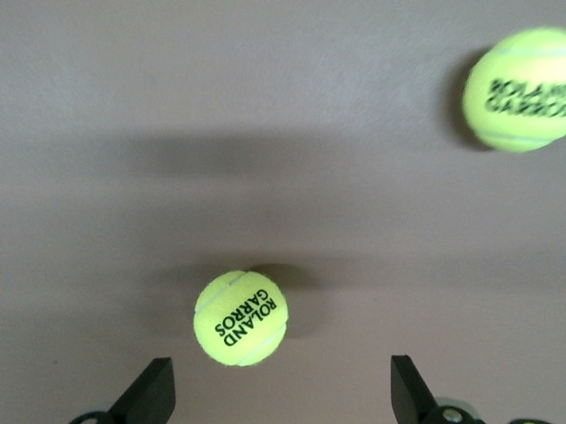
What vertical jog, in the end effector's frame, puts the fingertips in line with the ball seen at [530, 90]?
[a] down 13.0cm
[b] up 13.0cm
b
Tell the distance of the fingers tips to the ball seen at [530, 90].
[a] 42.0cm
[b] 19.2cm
b
